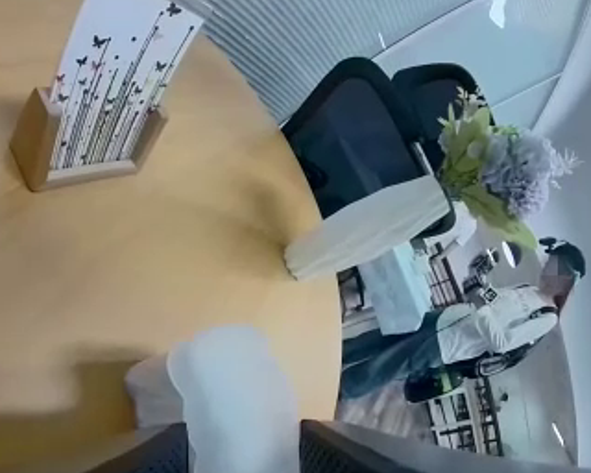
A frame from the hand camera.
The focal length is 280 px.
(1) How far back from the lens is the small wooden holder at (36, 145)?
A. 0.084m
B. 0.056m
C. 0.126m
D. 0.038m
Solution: C
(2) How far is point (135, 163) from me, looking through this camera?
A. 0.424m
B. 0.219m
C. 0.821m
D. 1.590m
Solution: B
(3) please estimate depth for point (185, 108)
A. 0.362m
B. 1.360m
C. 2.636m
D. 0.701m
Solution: A
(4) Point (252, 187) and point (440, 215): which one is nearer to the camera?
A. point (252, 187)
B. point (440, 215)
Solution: B
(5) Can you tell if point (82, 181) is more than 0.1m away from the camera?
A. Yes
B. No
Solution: A
